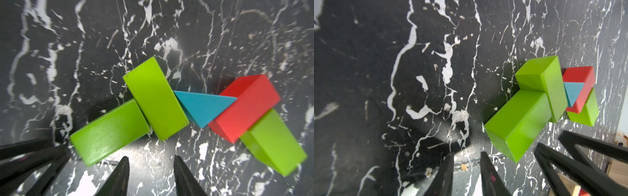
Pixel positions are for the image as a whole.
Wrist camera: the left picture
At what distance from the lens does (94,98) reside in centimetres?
11.8

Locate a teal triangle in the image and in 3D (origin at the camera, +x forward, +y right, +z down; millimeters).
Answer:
(202, 108), at (96, 43, 8)

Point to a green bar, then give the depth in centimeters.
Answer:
(110, 130), 9.2 centimeters

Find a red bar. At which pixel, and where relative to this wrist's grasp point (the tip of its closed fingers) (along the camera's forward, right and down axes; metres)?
(245,108), offset (0.006, 0.079, -0.043)

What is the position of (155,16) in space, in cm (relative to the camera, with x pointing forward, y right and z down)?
(11.5, 0.3, -8.0)

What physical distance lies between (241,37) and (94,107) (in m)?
0.180

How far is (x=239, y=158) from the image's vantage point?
0.137m

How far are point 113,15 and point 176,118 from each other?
0.374 feet

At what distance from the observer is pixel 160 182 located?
132 mm

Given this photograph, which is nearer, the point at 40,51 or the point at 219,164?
the point at 40,51

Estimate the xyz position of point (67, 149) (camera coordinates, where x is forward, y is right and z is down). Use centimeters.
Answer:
(12.0, -9.3, 5.1)

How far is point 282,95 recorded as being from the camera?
0.438 ft

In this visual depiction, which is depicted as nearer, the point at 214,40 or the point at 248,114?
the point at 248,114

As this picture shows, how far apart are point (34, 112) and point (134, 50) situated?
0.121 m

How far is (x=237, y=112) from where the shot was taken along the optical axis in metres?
0.100

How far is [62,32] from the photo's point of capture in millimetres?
110

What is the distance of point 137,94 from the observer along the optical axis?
0.091 m

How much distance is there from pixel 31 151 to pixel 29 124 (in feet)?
0.129

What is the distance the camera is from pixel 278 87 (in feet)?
0.433
